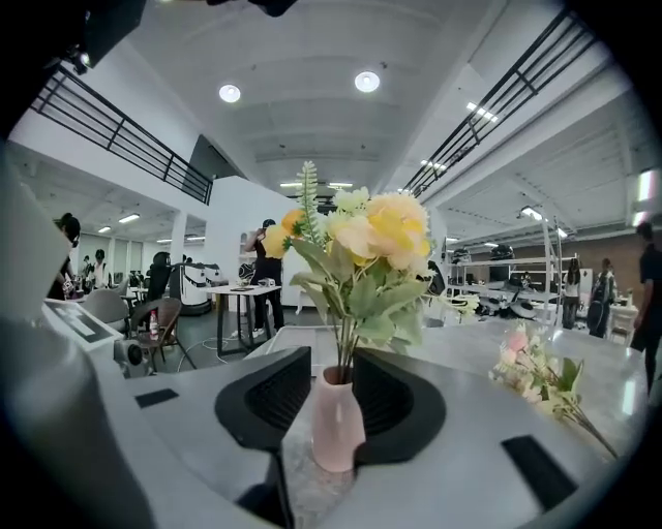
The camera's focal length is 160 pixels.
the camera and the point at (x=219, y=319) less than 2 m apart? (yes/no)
yes

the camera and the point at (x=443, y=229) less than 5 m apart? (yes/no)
yes

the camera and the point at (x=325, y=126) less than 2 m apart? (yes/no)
no

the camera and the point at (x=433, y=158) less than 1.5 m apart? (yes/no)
no

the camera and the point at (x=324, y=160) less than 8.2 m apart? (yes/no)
yes

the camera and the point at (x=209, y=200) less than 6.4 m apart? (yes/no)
yes

